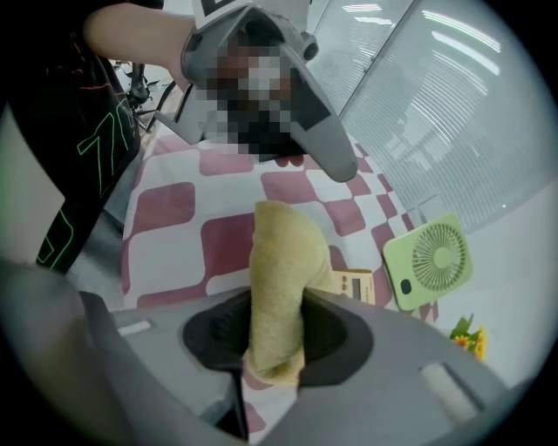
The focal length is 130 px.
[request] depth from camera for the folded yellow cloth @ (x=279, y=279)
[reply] 9.1 cm
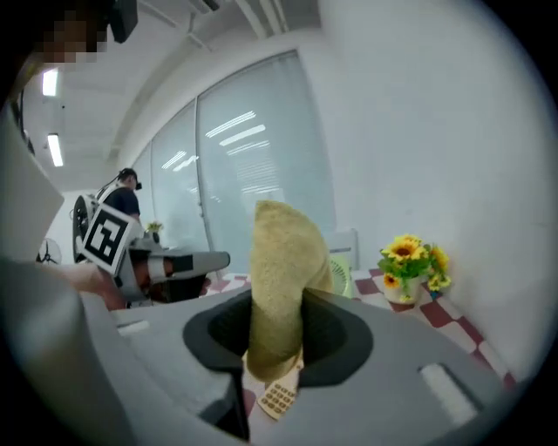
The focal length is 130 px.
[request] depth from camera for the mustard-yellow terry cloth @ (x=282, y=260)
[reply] 9.4 cm
